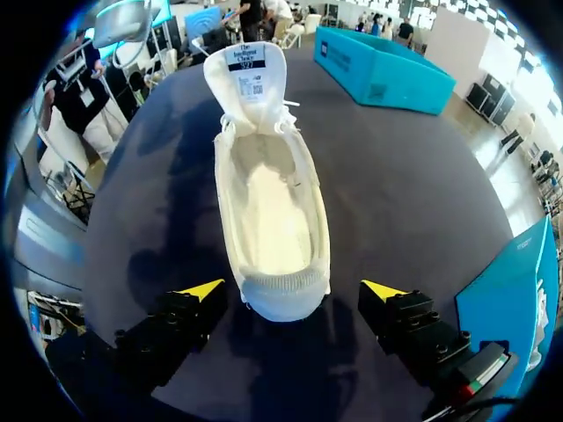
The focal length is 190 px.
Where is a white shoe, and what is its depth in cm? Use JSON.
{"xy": [268, 220], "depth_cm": 20.6}
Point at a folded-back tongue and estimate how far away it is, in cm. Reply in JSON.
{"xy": [246, 83], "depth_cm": 13.9}
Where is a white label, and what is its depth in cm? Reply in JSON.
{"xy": [244, 60], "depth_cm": 11.6}
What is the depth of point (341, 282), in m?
0.189
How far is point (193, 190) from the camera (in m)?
0.238
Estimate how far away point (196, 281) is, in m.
0.185
